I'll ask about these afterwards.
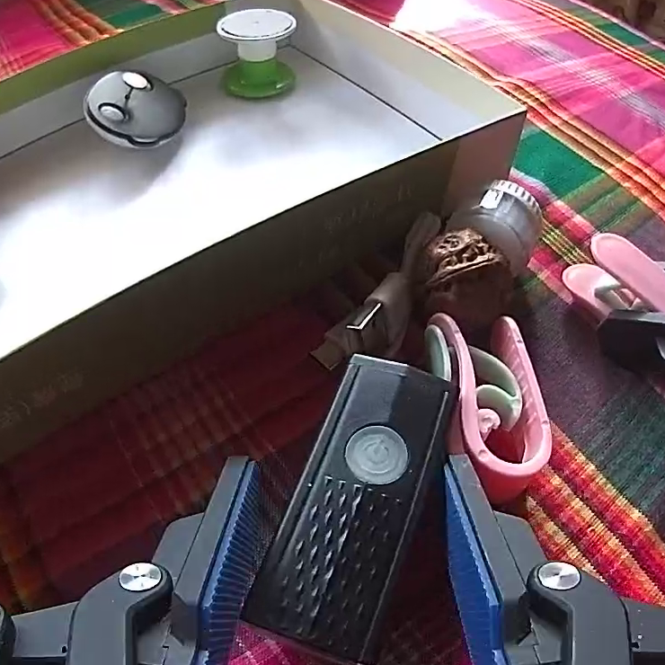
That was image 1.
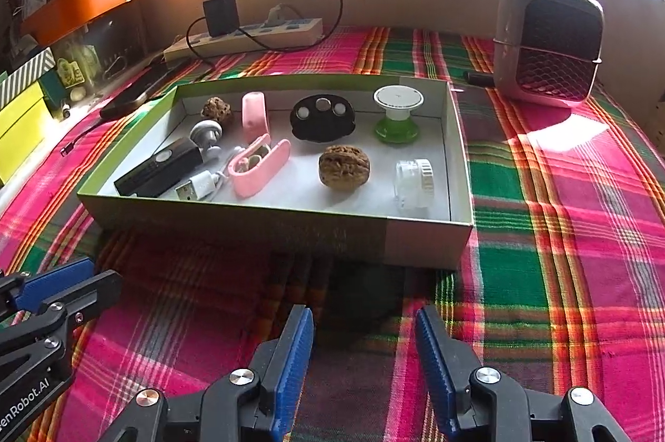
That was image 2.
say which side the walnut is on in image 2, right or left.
Left

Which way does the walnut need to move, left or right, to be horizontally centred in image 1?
Left

